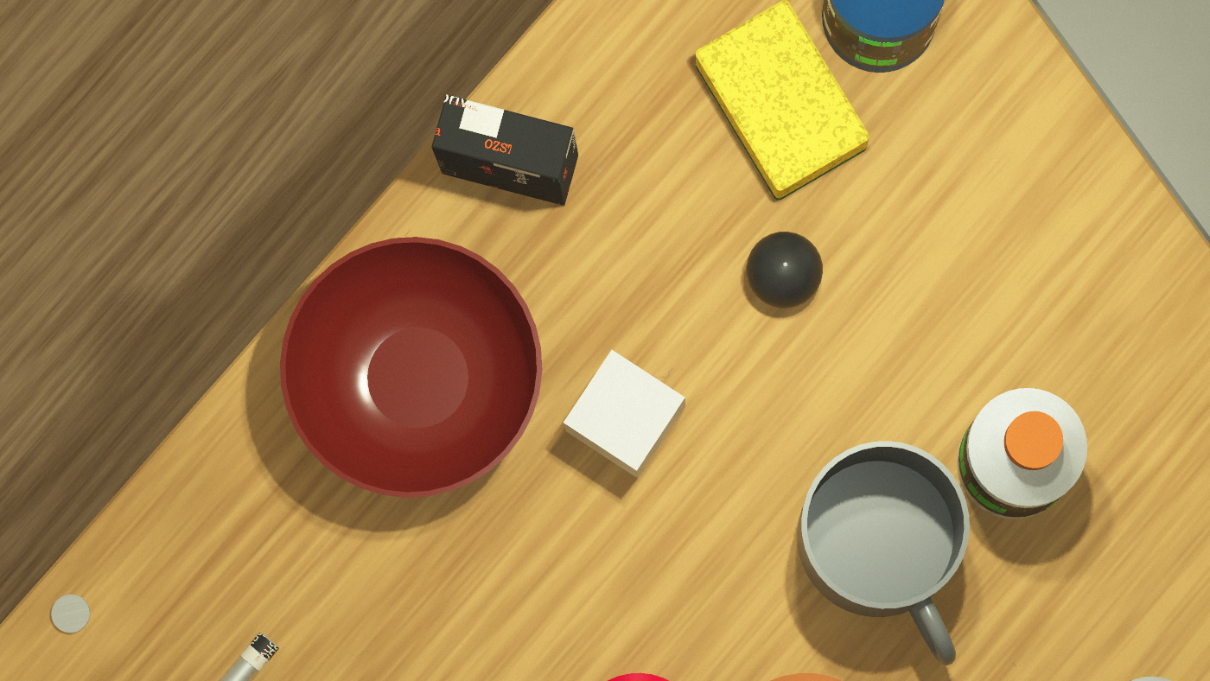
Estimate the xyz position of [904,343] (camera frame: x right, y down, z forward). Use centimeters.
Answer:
(16.8, 0.2, 207.1)

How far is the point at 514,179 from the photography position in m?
2.039

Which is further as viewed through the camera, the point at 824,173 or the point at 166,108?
the point at 166,108

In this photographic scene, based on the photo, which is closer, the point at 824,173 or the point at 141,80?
the point at 824,173

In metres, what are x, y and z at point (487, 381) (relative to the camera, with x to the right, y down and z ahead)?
(-0.066, 0.023, 2.068)

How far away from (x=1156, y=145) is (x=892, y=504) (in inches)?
9.85

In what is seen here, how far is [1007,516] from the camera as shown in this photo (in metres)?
2.042

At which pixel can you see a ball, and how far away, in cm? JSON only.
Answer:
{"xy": [784, 270], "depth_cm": 203.5}

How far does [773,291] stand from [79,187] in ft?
3.461

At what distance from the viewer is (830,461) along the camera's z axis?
1979 mm

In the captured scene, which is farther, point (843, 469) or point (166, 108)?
point (166, 108)

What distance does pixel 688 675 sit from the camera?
2.051 metres

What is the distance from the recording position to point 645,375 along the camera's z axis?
2.024m

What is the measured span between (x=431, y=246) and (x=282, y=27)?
971mm

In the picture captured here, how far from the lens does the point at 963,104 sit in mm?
2088

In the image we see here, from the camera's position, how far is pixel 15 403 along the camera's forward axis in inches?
115.60

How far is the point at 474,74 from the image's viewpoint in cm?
296.1

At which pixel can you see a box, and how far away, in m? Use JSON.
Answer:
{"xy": [505, 149], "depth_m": 2.003}

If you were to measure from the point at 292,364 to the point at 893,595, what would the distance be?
0.356 meters
